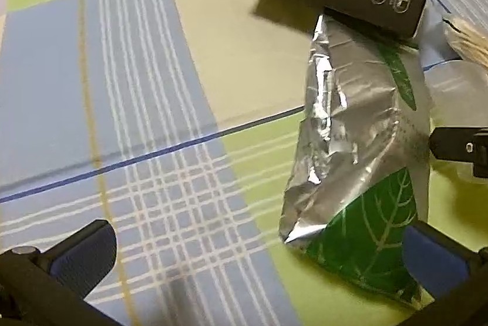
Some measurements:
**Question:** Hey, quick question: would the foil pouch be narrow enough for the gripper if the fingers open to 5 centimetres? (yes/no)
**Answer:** No

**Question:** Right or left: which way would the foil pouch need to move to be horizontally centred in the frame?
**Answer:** left

